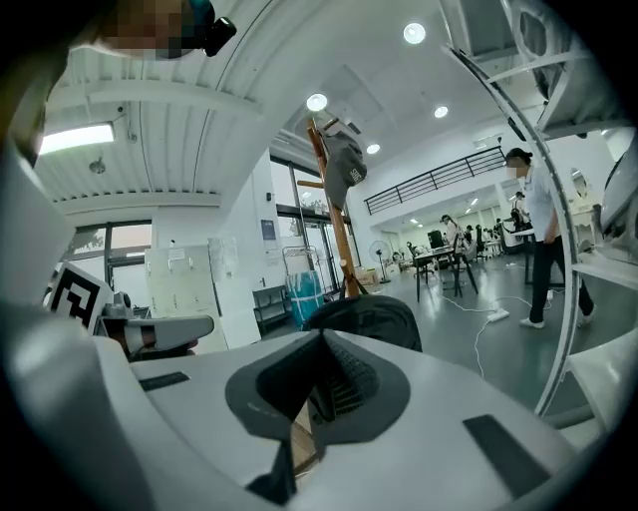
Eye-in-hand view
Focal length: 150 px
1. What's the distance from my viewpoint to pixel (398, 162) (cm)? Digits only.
499.1
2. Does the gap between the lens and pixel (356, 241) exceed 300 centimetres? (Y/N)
Y
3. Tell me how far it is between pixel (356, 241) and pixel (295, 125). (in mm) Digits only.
4354
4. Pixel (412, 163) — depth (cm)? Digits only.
463.8
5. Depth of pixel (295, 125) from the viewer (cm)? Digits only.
344.6
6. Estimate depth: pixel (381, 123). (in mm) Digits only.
3559
